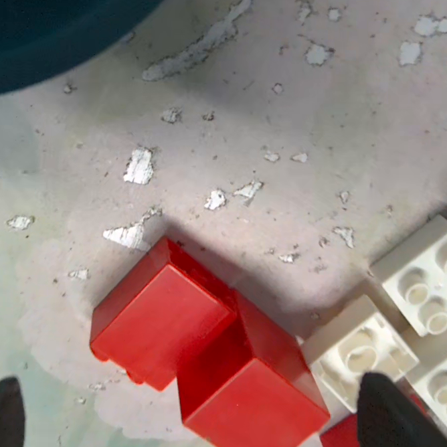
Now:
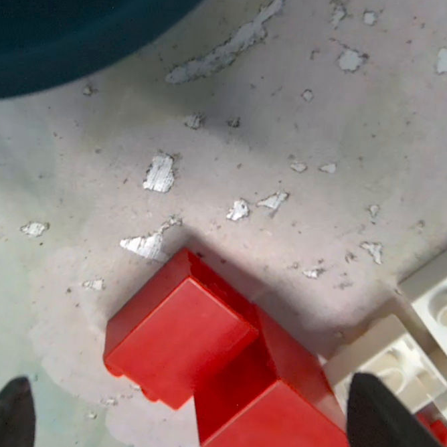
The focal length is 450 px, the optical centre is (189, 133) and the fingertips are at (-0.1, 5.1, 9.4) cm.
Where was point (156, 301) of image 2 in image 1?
[138, 288]
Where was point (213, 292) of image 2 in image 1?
[193, 278]
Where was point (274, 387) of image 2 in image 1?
[251, 365]
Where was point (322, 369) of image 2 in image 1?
[299, 349]
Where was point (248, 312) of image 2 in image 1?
[227, 297]
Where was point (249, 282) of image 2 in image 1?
[228, 268]
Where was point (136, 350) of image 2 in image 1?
[121, 335]
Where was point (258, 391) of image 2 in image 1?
[236, 369]
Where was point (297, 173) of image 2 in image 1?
[270, 163]
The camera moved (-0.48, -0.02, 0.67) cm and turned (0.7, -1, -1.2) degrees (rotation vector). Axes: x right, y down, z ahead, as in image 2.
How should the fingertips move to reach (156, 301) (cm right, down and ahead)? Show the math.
In image 1: (138, 288)
Lens distortion: small
With the camera's turn undone = (138, 288) rotated by (-0.7, 1, 1.2) degrees = (142, 293)
Parallax in x = 142 - 156 = -14 px
Pixels from centre = 142 - 189 = -47 px
Depth = (focal length * move right - pixels from centre * move ahead) / parallax = (450 * (-0.48) - (-47) * 0.67) / (-14) = (-216 - (-31.49)) / (-14) = -184.51 / (-14) = 13.2 cm
Right of the camera ~ -0.9 cm
Down from the camera ~ 4.5 cm
From the fingertips = (right, down, depth) - fingertips = (-0.9, 4.5, 13.2) - (-0.1, 5.1, 9.4) = (-0.8, -0.6, 3.8) cm
If I closed now, would that point be between the fingertips? no
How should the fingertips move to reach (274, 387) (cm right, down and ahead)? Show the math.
In image 1: (251, 365)
Lens distortion: small
With the camera's turn undone = (251, 365) rotated by (-0.7, 1, 1.2) degrees = (254, 374)
Parallax in x = 254 - 274 = -20 px
Pixels from centre = 254 - 189 = 65 px
Depth = (focal length * move right - pixels from centre * move ahead) / parallax = (450 * (-0.48) - 65 * 0.67) / (-20) = (-216 - 43.55) / (-20) = -259.55 / (-20) = 13.0 cm
Right of the camera ~ 2.5 cm
Down from the camera ~ 6.8 cm
From the fingertips = (right, down, depth) - fingertips = (2.5, 6.8, 13.0) - (-0.1, 5.1, 9.4) = (2.6, 1.7, 3.6) cm
If I closed now, would that point be between the fingertips? no
